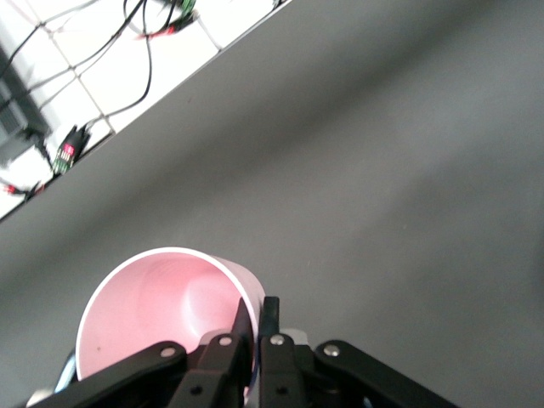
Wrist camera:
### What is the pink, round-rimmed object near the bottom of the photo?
It is a pink cup.

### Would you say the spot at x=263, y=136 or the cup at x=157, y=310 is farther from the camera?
The spot at x=263, y=136

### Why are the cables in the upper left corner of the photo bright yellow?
The cables in the upper left corner are not bright yellow; they are mostly black.

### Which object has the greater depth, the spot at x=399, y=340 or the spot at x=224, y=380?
The spot at x=399, y=340

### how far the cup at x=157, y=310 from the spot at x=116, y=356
36 mm

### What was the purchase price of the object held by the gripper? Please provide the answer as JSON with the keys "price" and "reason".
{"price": null, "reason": "The purchase price cannot be determined from the photo."}

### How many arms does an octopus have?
An octopus has eight arms.

